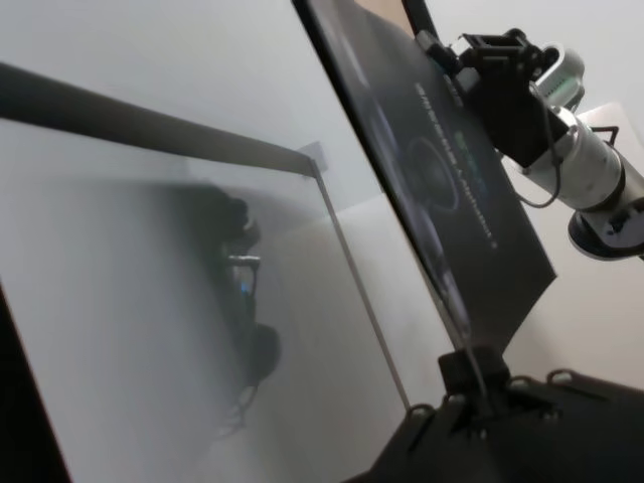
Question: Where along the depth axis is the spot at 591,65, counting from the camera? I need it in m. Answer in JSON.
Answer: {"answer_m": 1.53}

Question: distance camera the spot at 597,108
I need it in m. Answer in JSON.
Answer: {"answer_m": 1.55}

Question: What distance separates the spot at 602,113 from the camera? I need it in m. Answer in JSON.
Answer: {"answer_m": 1.55}

